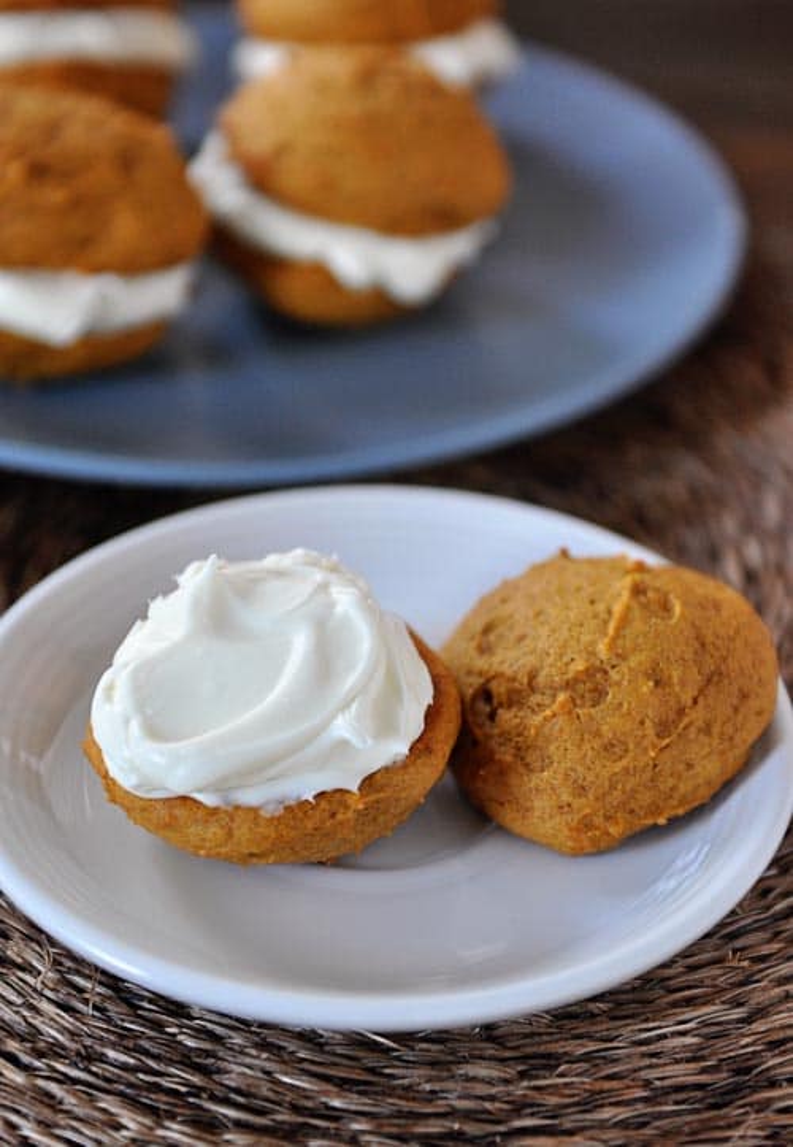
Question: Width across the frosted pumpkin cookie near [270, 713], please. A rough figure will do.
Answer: About 6 cm

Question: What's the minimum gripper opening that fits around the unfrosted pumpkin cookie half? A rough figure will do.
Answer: About 6 cm

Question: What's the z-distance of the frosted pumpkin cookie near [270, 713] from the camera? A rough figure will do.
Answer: About 38 cm

